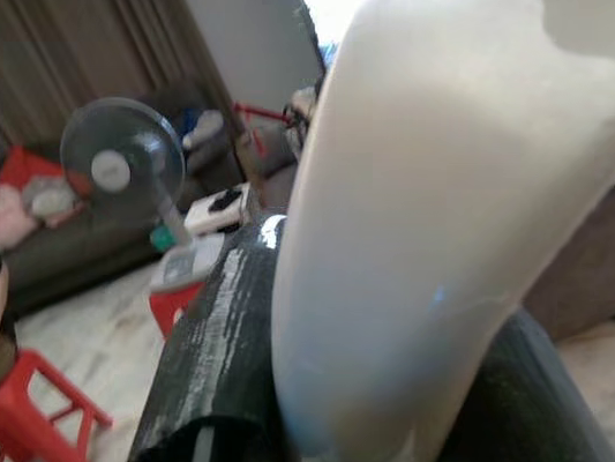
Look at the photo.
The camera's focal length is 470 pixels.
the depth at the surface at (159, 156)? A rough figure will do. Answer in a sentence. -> It's roughly 116 cm from the lens.
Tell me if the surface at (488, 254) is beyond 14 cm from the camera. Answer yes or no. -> no
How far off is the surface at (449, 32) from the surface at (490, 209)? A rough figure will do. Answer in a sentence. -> I'd say 2 cm.
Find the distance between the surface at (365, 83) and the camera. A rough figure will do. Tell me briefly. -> Approximately 6 cm.
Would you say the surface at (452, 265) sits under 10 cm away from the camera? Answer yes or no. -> yes
